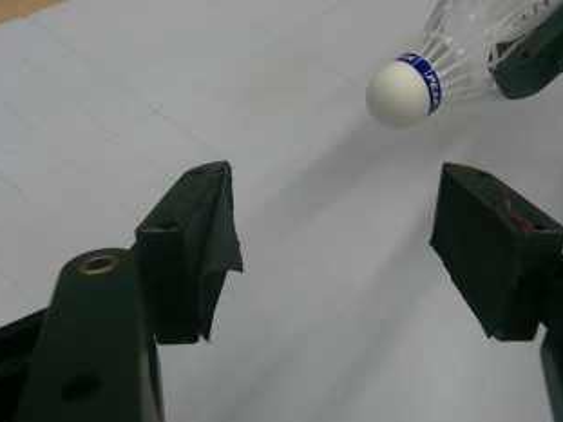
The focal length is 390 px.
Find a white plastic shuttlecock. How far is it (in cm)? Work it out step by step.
Location: (438, 75)
Endpoints: (428, 23), (493, 80)
Span in pixels = sqrt((493 - 428)^2 + (80 - 23)^2) = 86 px
Physical span ≈ 3.4 cm
Depth = focal length * physical span / span in pixels = 390 * 3.4 / 86 = 15.4 cm
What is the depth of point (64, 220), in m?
0.199
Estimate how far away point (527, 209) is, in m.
0.083
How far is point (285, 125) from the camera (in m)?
0.254
